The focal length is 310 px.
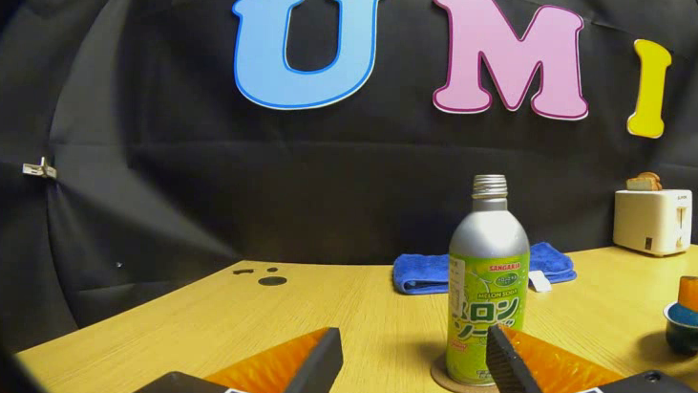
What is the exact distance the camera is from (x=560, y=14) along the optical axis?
43.6 cm

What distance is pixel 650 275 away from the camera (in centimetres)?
32.5

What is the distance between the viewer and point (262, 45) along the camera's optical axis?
0.509 m

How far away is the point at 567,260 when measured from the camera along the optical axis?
45.8cm

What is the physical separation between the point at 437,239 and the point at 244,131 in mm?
439

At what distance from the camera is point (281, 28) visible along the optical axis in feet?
1.641

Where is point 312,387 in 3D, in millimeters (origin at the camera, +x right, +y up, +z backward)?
(-20, -84, -99)

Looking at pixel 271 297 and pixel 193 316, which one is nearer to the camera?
pixel 193 316

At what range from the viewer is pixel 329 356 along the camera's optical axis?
127mm

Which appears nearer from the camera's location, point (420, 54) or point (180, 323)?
point (180, 323)

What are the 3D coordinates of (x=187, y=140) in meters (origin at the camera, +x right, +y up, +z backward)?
(-0.335, 0.123, -0.555)

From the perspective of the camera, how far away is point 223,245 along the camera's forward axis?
61.4cm

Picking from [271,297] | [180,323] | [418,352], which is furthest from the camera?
[271,297]

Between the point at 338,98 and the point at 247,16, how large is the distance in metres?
0.293

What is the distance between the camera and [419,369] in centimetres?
23.7

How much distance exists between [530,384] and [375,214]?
50.8 centimetres

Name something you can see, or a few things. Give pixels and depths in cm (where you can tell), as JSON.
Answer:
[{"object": "round coaster", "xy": [454, 386], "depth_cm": 19.4}, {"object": "water bottle", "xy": [486, 292]}, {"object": "teacup", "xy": [688, 328]}]

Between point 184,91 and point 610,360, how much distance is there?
2.626 ft
